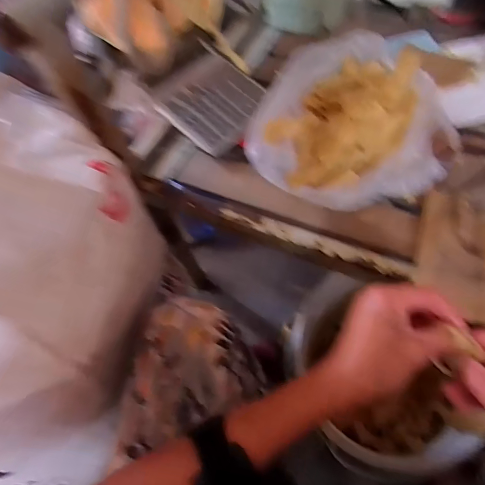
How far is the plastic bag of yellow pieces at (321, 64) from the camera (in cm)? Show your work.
Endpoints: (244, 136), (459, 136)
Actual span ≈ 26.2 cm
Span in the image = 459 − 244 = 215 px
Focal length ≈ 370 px
Distance from the camera = focal length × actual span ÷ span in the image = 370 × 26.2 ÷ 215 = 45.1 cm
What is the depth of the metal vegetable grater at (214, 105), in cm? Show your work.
Endpoints: (156, 79), (237, 143)
Actual span ≈ 14.0 cm
Span in the image = √((237 − 156)² + (143 − 79)²) = 103 px
Distance from the camera = focal length × actual span ÷ span in the image = 370 × 14.0 ÷ 103 = 50.3 cm
